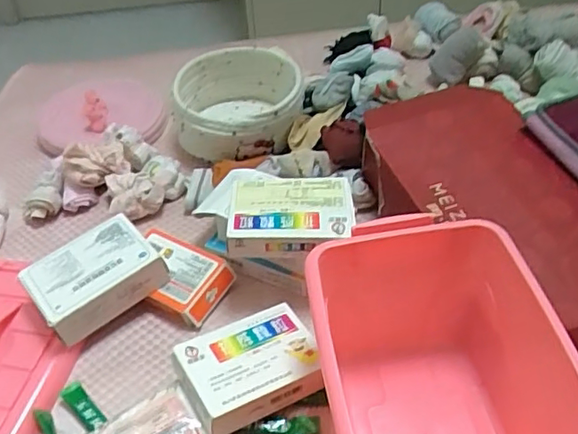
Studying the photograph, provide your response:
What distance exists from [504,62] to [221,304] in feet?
2.107

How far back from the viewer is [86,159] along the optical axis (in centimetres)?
82.0

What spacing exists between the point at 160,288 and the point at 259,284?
0.119 metres

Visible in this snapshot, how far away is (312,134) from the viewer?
878 mm

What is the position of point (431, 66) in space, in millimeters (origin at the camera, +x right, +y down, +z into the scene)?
(246, -261, 1023)

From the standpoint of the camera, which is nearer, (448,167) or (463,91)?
(448,167)

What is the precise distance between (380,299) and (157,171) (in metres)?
0.399

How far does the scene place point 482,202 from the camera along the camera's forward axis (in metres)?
0.673

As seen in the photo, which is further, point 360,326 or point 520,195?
point 520,195

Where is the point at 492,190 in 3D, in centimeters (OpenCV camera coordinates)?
(23.6, -3.0, 68.7)

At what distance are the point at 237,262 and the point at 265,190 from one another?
4.11 inches

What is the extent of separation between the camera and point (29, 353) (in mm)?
657

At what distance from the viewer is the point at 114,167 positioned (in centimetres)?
83.9

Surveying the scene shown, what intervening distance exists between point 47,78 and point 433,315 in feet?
2.806

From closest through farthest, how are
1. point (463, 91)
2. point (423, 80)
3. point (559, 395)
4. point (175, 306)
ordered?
point (559, 395)
point (175, 306)
point (463, 91)
point (423, 80)

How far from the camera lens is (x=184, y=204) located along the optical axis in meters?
0.826

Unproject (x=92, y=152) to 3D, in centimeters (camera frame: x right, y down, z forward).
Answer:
(-27.7, -9.1, 83.5)

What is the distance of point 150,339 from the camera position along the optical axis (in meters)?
0.685

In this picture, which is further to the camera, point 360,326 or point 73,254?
point 73,254

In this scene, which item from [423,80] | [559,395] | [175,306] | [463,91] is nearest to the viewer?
[559,395]

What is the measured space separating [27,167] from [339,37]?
0.597 m

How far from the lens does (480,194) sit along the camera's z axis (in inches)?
26.86

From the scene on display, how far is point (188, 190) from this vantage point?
2.718ft
